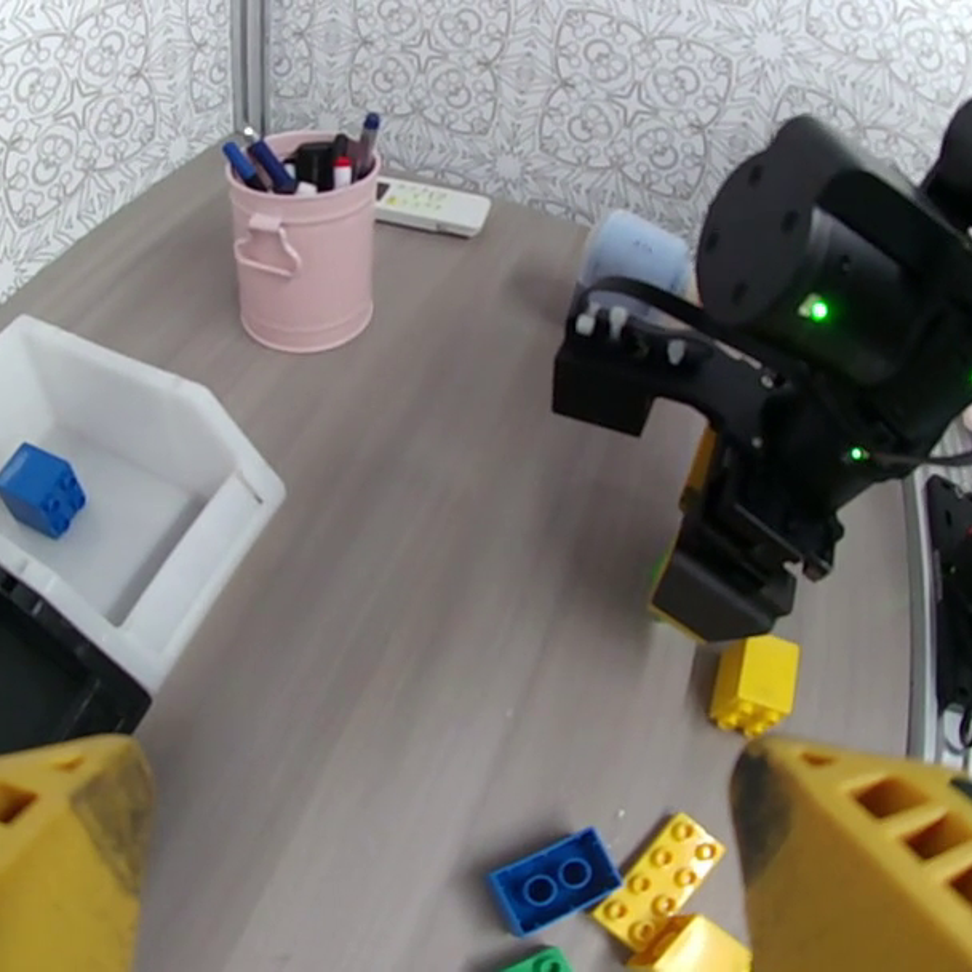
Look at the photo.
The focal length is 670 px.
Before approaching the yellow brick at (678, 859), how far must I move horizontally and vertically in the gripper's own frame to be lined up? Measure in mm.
right by 108 mm, then down by 178 mm

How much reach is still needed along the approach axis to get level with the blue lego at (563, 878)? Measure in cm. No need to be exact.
~6 cm

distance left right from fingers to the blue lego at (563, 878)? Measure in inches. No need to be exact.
right by 2 in

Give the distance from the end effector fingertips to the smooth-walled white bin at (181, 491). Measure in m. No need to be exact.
~0.29 m

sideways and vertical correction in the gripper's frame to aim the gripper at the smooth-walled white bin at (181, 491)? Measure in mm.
left by 135 mm, then down by 89 mm

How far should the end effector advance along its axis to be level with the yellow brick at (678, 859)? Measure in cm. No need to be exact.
~7 cm

